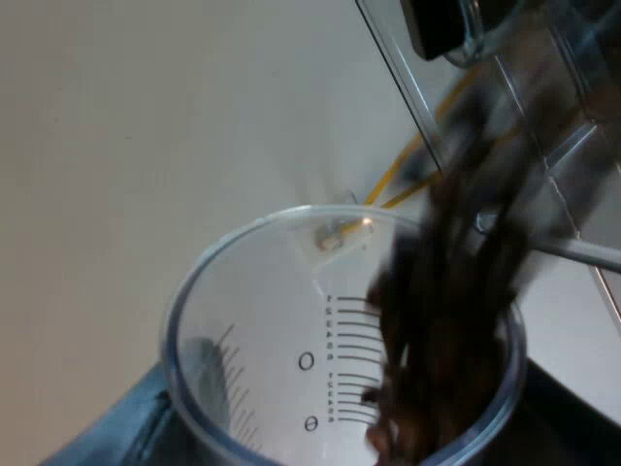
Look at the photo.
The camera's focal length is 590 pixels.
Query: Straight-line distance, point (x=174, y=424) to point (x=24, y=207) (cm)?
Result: about 64.7cm
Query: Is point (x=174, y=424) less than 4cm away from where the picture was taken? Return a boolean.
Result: false
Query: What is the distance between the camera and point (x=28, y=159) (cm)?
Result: about 65.2cm
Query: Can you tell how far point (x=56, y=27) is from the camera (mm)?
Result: about 648mm
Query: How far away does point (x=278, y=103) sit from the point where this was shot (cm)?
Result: about 79.4cm
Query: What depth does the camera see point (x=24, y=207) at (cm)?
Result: about 65.6cm
